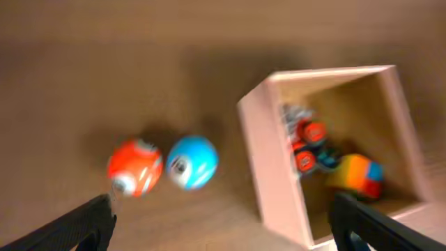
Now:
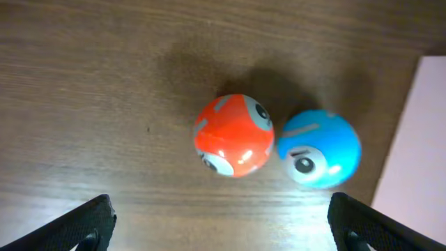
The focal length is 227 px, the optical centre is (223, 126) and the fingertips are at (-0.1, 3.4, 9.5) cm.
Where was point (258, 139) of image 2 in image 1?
[147, 160]
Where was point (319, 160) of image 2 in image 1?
[186, 161]
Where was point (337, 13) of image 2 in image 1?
[184, 91]
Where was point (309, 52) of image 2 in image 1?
[176, 113]
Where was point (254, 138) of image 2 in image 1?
[143, 159]
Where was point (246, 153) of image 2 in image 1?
[141, 171]
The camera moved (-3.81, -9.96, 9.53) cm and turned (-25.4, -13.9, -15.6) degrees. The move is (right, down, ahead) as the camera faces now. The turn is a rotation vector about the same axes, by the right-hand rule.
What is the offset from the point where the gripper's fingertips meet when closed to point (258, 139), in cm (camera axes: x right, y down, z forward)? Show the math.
Match in image 1: (147, 160)
Lens distortion: small
Corrected for the turn = (147, 160) rotated by (25.4, 13.9, 15.6) degrees = (210, 44)
Disparity in y = 44 - 139 = -95 px
Pixels from centre = 44 - 126 = -82 px
Depth = (focal length * move down - pixels from centre * move ahead) / disparity = (227 * (-9.96) - (-82) * 9.53) / (-95) = (-2260.92 - (-781.46)) / (-95) = -1479.46 / (-95) = 15.6 cm
Right of the camera = (x - centre x) * depth / focal length = (258 - 223) * 15.6 / 227 = 2.4 cm
Down from the camera = (y - centre y) * depth / focal length = (139 - 126) * 15.6 / 227 = 0.9 cm
From the fingertips = (right, down, depth) - fingertips = (2.4, 0.9, 15.6) - (-0.1, 3.4, 9.5) = (2.5, -2.5, 6.1) cm
Between the fingers? no
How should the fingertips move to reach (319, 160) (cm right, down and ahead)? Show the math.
Match in image 1: (186, 161)
Lens distortion: small
Corrected for the turn = (186, 161) rotated by (25.4, 13.9, 15.6) degrees = (247, 55)
Disparity in y = 55 - 160 = -105 px
Pixels from centre = 55 - 126 = -71 px
Depth = (focal length * move down - pixels from centre * move ahead) / disparity = (227 * (-9.96) - (-71) * 9.53) / (-105) = (-2260.92 - (-676.63)) / (-105) = -1584.29 / (-105) = 15.1 cm
Right of the camera = (x - centre x) * depth / focal length = (319 - 223) * 15.1 / 227 = 6.4 cm
Down from the camera = (y - centre y) * depth / focal length = (160 - 126) * 15.1 / 227 = 2.3 cm
From the fingertips = (right, down, depth) - fingertips = (6.4, 2.3, 15.1) - (-0.1, 3.4, 9.5) = (6.5, -1.1, 5.6) cm
Between the fingers? no
